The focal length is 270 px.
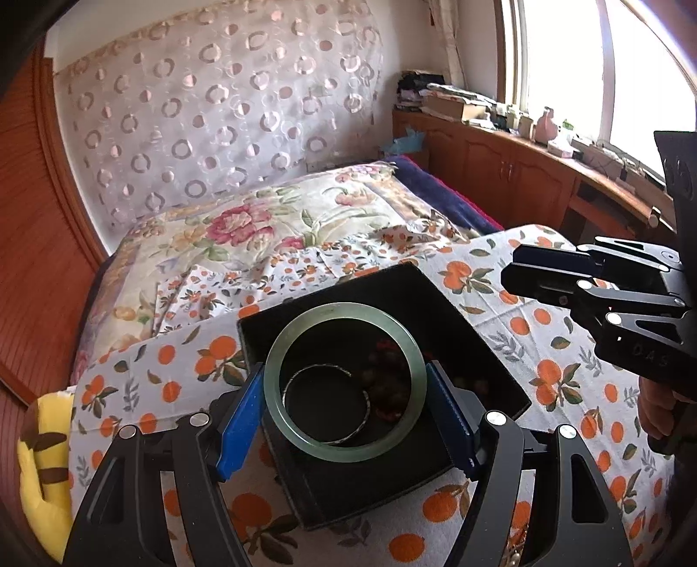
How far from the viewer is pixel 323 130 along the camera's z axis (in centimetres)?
168.8

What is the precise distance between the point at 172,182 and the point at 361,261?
1662 mm

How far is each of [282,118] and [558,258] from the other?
1953 mm

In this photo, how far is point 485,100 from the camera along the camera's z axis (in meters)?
1.187

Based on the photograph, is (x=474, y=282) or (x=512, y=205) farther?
(x=512, y=205)

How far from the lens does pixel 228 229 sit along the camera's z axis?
90.9cm

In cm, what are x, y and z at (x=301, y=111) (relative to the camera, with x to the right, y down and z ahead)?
(-32.6, -130.6, 154.5)

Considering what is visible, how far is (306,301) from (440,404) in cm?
10.7

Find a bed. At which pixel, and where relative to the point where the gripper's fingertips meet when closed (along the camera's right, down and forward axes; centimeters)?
(545, 349), offset (17.5, 1.2, 5.7)

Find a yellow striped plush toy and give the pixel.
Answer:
(42,462)

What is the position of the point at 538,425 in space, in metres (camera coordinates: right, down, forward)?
(0.141, 0.095, 0.144)

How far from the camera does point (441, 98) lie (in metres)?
1.293

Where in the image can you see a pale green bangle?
[344,382]

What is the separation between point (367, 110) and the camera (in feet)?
5.491

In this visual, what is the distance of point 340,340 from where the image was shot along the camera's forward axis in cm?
19.3

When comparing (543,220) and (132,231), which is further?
(543,220)

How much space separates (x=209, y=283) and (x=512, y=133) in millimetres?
1758

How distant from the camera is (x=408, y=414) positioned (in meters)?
0.109

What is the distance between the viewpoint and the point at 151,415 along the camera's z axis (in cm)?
16.5

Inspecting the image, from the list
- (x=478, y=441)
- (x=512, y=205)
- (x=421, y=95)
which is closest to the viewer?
(x=478, y=441)

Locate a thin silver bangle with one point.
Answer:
(327, 406)

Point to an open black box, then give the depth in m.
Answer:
(410, 288), 0.188 m
